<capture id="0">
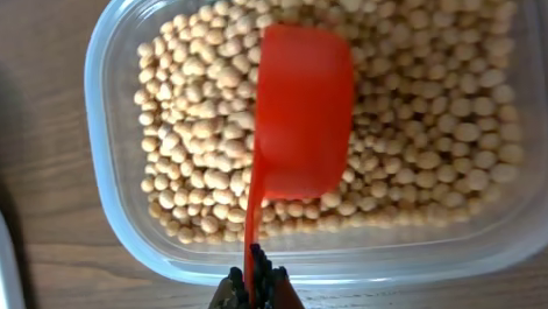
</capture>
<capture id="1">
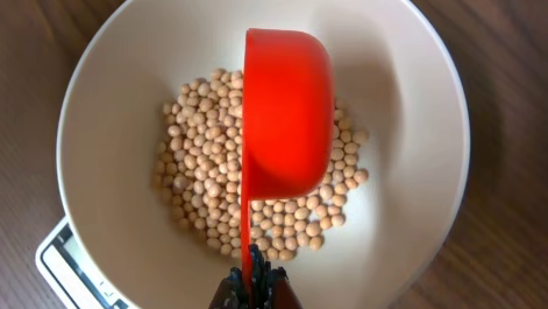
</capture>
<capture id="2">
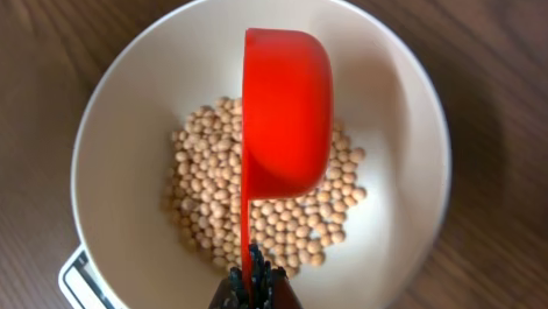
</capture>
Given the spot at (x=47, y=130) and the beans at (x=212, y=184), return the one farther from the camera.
the spot at (x=47, y=130)
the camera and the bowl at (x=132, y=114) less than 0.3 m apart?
yes
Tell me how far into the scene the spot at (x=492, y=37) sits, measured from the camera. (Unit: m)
around 0.269 m
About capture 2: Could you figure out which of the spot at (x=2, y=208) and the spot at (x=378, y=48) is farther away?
the spot at (x=2, y=208)
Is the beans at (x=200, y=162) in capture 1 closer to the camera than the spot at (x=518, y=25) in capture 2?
yes
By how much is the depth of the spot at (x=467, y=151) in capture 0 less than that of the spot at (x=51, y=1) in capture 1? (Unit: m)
0.157 m
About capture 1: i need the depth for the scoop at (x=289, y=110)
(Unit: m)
around 0.114 m
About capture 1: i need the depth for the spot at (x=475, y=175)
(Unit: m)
around 0.244 m
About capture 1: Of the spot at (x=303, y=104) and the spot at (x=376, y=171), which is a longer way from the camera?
the spot at (x=376, y=171)
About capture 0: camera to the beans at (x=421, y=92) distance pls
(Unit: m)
around 0.134 m
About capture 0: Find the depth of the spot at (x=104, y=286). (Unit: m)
around 0.230 m
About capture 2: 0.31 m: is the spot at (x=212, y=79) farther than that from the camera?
no
